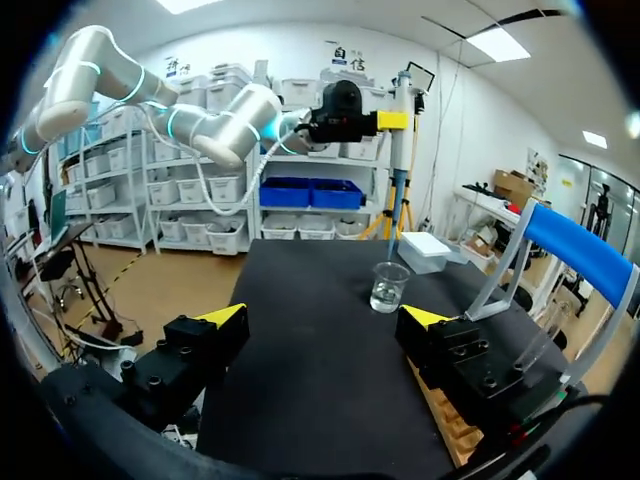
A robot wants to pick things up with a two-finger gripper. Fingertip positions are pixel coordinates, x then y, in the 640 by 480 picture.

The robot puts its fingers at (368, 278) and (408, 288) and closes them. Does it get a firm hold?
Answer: Yes

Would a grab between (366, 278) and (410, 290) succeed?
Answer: Yes

